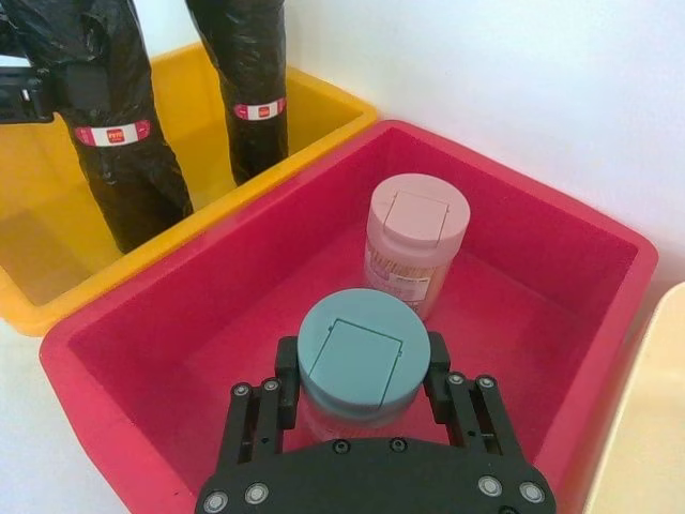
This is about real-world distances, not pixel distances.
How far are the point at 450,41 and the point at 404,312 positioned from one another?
17.2 cm

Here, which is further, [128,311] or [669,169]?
[669,169]

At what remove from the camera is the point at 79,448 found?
0.671 ft

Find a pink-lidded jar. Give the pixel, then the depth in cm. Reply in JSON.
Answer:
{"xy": [417, 230], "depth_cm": 19.8}

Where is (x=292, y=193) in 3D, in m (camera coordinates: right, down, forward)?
(-0.028, -0.035, 0.231)

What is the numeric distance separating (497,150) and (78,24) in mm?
223

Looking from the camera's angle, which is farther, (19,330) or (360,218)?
(360,218)

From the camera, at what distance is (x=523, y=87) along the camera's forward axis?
0.230m

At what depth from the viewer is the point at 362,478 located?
3.62 inches

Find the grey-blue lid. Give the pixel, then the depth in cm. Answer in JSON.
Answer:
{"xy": [360, 352], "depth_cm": 15.1}

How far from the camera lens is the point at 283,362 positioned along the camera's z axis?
15.2 cm

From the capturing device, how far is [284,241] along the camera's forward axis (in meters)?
0.247

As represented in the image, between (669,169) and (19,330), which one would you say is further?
(669,169)

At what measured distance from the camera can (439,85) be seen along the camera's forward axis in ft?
0.860

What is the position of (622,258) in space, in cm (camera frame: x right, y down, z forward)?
(14.8, 0.1, 22.3)

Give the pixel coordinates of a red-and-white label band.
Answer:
(110, 134)

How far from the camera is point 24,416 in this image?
8.37 inches

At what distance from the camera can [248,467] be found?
9.8 cm

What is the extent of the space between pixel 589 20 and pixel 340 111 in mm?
161

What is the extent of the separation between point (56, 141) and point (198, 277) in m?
0.181
